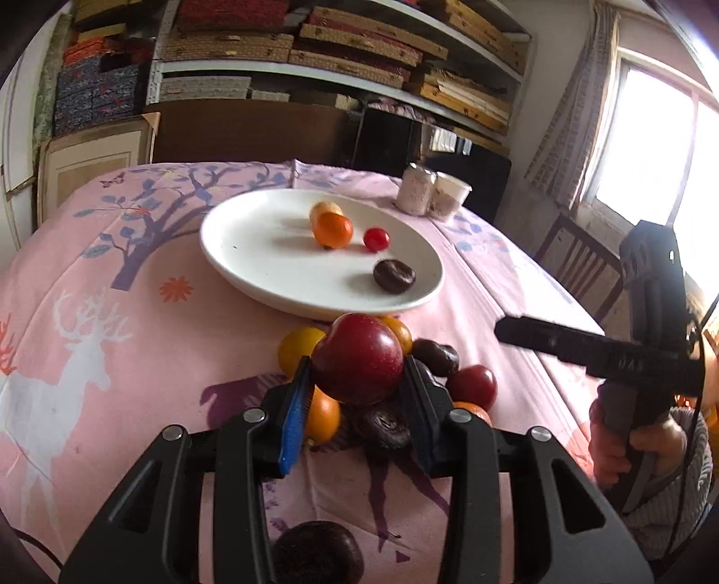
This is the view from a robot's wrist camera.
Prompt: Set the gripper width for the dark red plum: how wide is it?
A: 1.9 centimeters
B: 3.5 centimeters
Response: B

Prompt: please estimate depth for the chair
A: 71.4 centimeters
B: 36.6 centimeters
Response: A

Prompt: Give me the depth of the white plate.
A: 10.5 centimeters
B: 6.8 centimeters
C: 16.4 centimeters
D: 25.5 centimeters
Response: D

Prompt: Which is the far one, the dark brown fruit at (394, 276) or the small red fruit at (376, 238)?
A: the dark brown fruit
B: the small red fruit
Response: B

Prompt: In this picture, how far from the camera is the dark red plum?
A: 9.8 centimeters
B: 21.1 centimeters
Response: A

